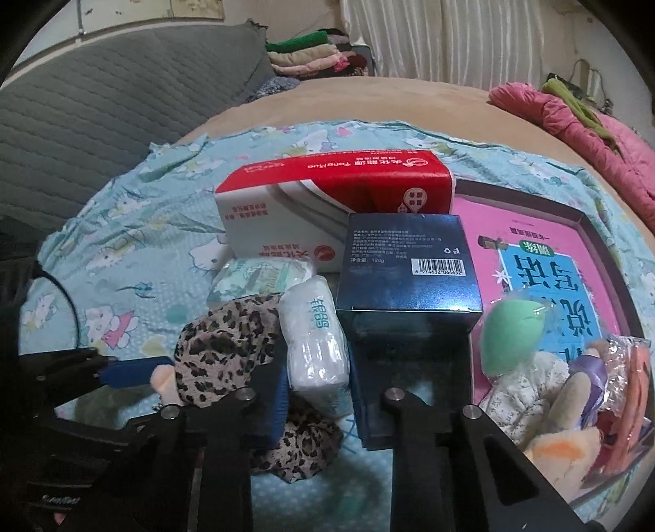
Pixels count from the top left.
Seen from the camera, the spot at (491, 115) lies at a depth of 56.1 cm.
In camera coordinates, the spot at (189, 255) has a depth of 25.4 cm.
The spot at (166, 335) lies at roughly 18.6 cm from the camera.
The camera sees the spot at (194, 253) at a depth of 25.6 cm.
